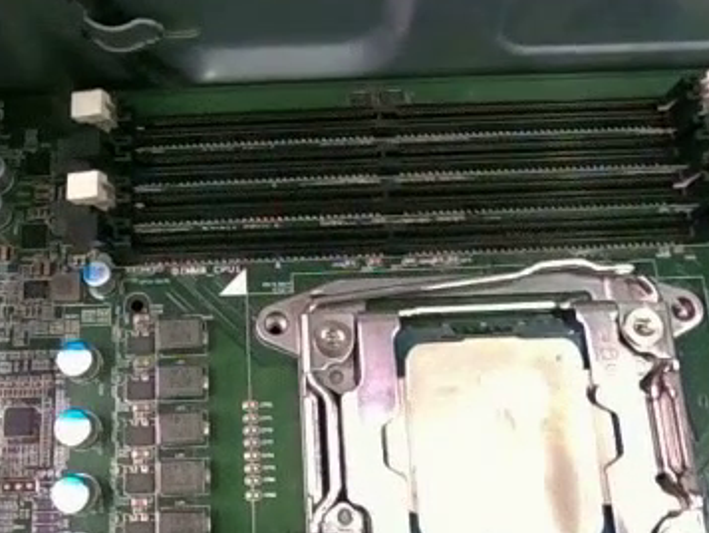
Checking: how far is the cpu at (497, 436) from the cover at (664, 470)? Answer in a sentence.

I get 3.6 cm.

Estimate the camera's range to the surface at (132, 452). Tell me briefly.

Roughly 16.9 cm.

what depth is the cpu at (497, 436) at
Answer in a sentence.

The depth is 17.2 cm.

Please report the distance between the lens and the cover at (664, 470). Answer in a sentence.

It's roughly 17.6 cm from the lens.

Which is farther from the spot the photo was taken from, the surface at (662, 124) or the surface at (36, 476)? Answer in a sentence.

The surface at (662, 124) is deeper.

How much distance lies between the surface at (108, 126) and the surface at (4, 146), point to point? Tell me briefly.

Roughly 3.1 cm.

